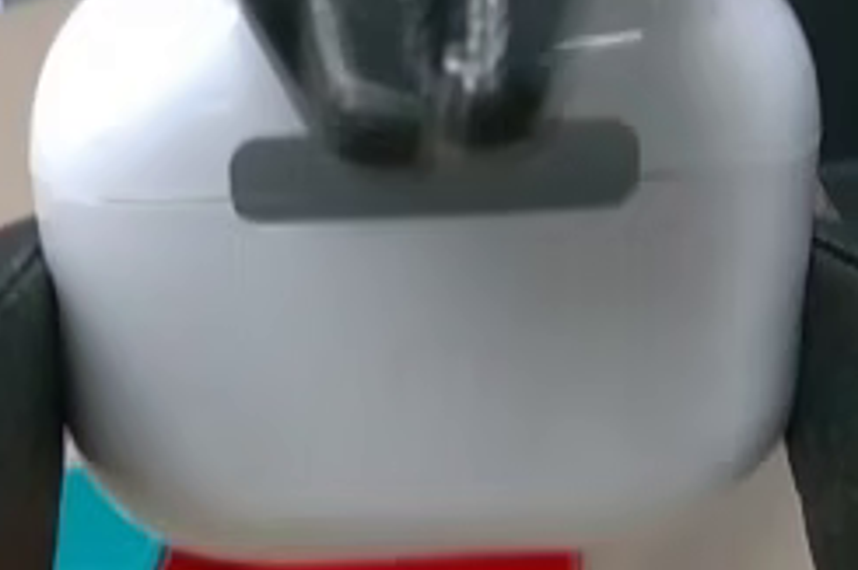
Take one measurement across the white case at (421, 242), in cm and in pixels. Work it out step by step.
Actual size ≈ 4.8 cm
Edges: (48, 261), (807, 224)
Size in pixels = sqrt((807 - 48)^2 + (261 - 224)^2) = 760 px
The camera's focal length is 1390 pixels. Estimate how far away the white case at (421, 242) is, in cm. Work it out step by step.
Depth = focal length * actual size / size in pixels = 1390 * 4.8 / 760 = 8.8 cm
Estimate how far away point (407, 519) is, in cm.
9.2
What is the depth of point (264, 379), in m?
0.09
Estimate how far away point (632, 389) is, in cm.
8.8
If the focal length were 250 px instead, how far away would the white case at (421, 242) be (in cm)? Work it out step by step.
Depth = focal length * actual size / size in pixels = 250 * 4.8 / 760 = 1.6 cm
